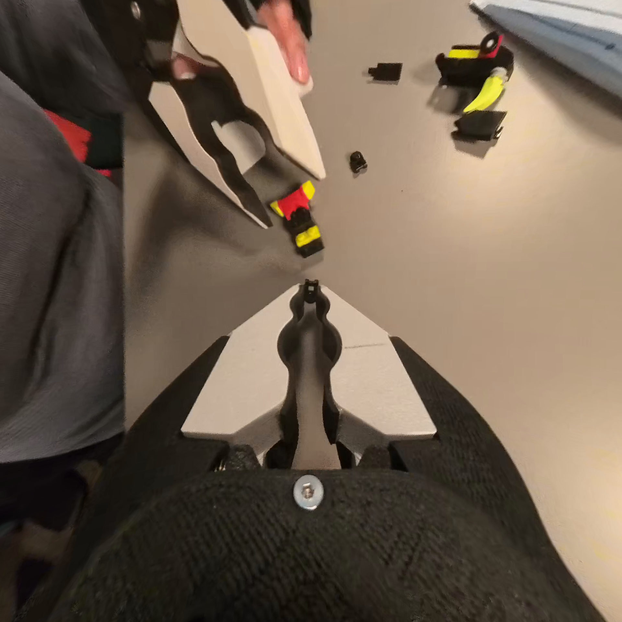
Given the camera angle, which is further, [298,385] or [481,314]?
[298,385]

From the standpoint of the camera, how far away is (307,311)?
0.174 m

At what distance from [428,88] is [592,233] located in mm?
126

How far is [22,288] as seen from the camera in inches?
7.36

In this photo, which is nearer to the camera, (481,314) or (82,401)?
(481,314)

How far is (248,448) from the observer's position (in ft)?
0.199

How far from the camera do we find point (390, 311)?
15.4 centimetres

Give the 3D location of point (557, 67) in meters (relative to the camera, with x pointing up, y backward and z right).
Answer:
(0.129, -0.139, 0.131)

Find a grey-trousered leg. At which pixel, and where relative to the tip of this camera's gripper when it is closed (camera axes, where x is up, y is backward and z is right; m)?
(50,269), offset (0.019, -0.054, -0.206)

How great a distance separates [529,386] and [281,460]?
0.468 feet

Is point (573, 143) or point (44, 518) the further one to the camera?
point (44, 518)

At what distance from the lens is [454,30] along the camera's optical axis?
0.163 metres

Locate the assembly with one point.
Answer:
[298, 218]

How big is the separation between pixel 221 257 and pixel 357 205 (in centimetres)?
11.3

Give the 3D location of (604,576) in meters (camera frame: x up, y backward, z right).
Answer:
(-0.108, -0.106, 0.119)

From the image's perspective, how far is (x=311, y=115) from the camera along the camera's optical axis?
0.195 m

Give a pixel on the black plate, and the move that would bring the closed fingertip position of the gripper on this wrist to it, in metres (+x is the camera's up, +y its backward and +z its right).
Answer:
[479,124], offset (0.087, 0.012, 0.092)

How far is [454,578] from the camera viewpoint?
40 mm

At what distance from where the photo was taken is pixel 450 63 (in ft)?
0.476

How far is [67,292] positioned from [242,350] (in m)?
0.229
